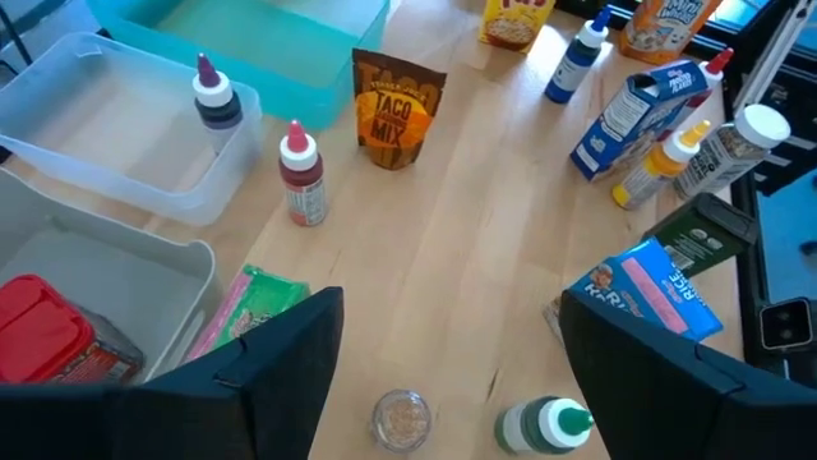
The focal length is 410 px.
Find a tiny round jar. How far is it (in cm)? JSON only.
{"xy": [402, 415], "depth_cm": 27.1}
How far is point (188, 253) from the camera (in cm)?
31.1
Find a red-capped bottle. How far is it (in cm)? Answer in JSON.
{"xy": [300, 180], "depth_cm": 32.7}
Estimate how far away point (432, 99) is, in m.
0.35
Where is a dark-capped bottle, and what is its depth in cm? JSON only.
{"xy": [215, 95], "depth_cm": 32.8}
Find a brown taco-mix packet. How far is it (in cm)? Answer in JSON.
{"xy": [397, 107], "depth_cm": 37.1}
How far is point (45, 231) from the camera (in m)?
0.34
